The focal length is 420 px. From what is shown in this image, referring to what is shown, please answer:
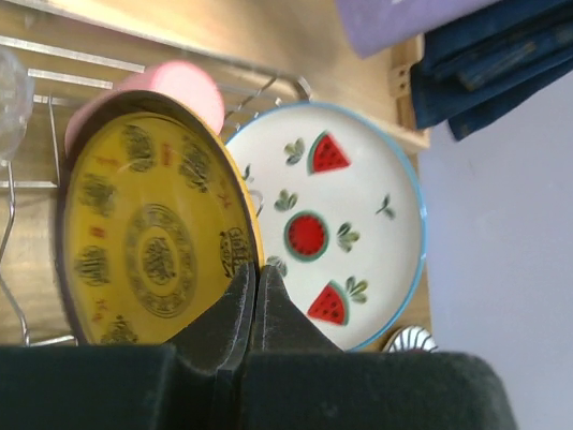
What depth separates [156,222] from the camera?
20.2 centimetres

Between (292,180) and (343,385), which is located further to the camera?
(292,180)

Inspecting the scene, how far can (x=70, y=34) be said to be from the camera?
1.075 feet

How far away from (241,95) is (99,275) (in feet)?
0.902

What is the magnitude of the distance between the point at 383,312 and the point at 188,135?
202 mm

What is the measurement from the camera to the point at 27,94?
0.225m

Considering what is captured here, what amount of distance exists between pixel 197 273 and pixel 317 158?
0.186 meters

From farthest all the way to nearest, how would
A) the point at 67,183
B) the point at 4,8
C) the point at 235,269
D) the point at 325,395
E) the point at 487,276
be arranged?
the point at 487,276, the point at 4,8, the point at 67,183, the point at 235,269, the point at 325,395

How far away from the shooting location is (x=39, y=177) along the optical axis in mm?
311

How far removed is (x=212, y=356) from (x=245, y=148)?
1.011ft

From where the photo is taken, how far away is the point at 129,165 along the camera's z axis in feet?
0.673

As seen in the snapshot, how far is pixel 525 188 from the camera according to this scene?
68.4 cm

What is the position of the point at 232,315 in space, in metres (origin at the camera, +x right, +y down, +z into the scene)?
(-0.013, 0.024, 0.098)

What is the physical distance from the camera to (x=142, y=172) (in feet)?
0.661

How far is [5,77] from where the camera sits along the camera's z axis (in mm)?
218

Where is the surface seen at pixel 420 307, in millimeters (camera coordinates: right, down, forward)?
(223, 155, 703)

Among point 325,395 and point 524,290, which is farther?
point 524,290

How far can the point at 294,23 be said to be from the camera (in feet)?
1.792

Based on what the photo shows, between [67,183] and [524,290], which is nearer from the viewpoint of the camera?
[67,183]

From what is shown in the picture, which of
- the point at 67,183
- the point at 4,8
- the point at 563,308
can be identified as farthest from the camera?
the point at 563,308

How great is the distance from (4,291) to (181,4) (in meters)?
0.310

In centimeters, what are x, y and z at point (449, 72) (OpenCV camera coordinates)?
(15.8, -13.9, 41.2)

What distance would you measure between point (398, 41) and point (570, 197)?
411 millimetres
